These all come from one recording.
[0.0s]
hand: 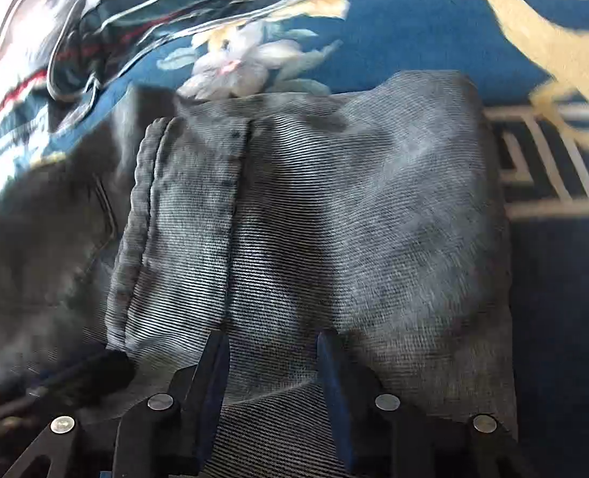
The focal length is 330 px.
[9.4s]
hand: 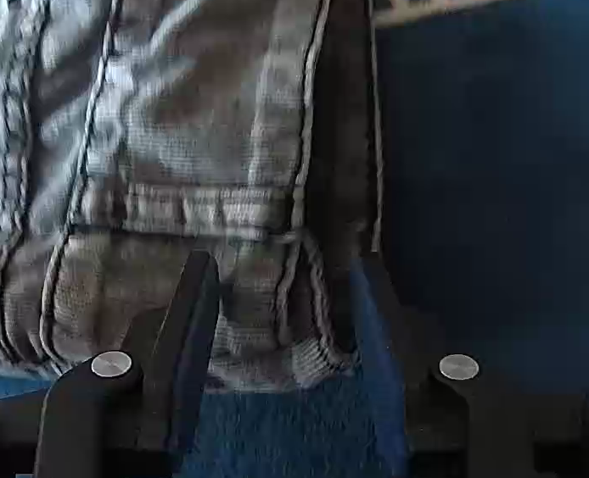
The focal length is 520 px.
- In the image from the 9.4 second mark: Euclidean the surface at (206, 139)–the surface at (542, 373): 109 millimeters
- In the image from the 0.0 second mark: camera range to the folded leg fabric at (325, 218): 128 millimeters
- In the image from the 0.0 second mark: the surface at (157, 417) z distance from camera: 65 millimeters
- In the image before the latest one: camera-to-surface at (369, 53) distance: 185 millimeters
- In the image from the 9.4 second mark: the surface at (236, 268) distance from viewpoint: 124 millimeters
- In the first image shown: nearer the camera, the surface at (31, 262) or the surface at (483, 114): the surface at (483, 114)
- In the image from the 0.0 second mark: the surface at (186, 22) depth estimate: 305 millimeters
